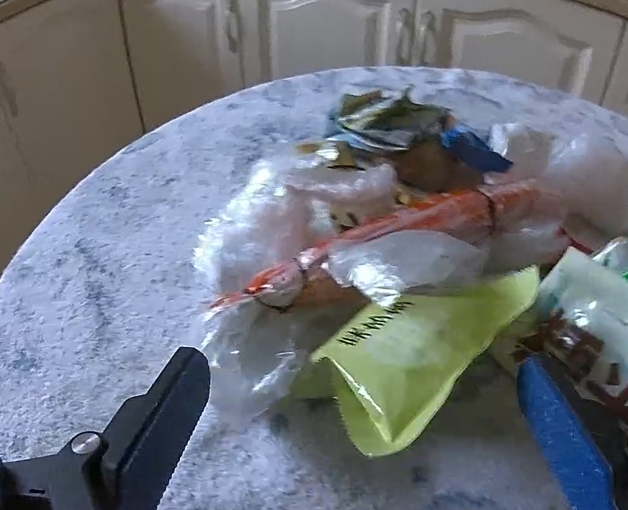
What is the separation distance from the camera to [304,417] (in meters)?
0.177

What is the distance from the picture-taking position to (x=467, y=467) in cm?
15.5

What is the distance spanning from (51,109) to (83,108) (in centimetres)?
11.5

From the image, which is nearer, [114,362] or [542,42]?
[114,362]

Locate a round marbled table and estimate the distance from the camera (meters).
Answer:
(101, 308), 0.222 meters

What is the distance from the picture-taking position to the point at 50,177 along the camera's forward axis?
3.408 ft

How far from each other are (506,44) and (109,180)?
0.791 m

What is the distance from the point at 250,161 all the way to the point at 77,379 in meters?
0.192

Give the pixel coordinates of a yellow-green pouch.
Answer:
[417, 348]

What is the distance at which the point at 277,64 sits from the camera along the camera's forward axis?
1007 mm

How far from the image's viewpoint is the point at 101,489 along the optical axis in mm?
69

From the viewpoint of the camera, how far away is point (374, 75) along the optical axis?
16.61 inches

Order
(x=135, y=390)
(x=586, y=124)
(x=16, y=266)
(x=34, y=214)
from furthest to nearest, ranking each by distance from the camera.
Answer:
(x=34, y=214) > (x=586, y=124) > (x=16, y=266) > (x=135, y=390)

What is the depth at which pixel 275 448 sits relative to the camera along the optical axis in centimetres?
16.8

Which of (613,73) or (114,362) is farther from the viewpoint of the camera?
(613,73)

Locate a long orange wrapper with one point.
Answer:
[430, 214]

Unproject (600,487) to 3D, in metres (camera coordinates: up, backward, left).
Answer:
(-0.045, -0.062, -0.052)

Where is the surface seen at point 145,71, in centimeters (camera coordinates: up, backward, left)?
(53.8, -117.7, 51.8)

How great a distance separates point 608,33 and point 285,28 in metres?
0.707

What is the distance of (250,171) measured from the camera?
12.01 inches
